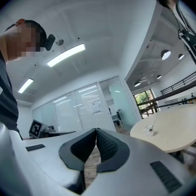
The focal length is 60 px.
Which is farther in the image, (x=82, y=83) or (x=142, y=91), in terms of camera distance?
(x=142, y=91)

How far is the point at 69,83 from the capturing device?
8.038 feet

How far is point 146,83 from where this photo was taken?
4.51 m

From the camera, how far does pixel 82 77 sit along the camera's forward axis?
2444 mm

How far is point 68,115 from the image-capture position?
82.91 inches

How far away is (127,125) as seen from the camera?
7.902 ft

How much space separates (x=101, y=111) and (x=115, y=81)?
148.9 cm

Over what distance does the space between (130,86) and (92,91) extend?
3885mm

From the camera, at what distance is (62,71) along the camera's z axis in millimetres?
2509

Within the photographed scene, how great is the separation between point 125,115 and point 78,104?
2.06 meters

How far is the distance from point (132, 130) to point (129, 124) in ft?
6.26

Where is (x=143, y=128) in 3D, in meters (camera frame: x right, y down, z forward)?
(0.627, 0.408, 0.620)

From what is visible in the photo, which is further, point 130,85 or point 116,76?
point 130,85

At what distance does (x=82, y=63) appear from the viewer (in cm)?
248.5

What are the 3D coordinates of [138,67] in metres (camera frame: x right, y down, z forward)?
(3.279, -2.453, 3.819)

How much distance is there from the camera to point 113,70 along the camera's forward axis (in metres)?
2.39

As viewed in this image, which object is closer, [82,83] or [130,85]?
[82,83]
